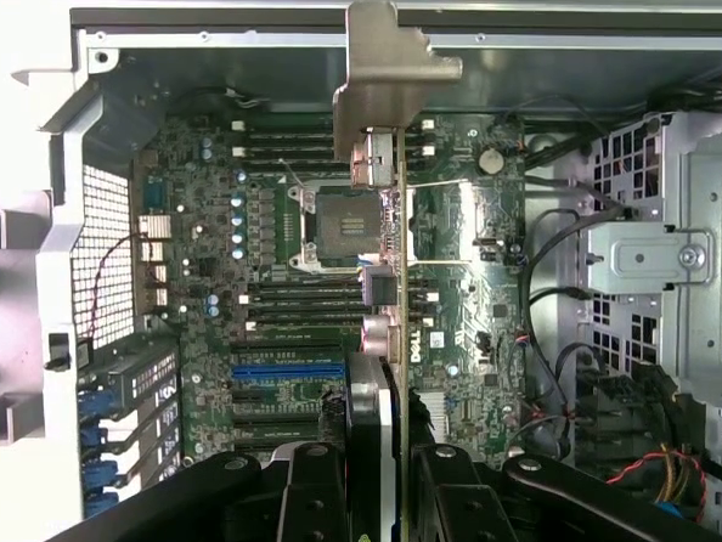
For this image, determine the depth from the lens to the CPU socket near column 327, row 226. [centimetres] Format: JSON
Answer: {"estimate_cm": 38.5}
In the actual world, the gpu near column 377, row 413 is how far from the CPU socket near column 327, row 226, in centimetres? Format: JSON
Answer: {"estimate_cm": 27.1}
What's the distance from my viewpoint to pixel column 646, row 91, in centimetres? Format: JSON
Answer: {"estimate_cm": 34.0}
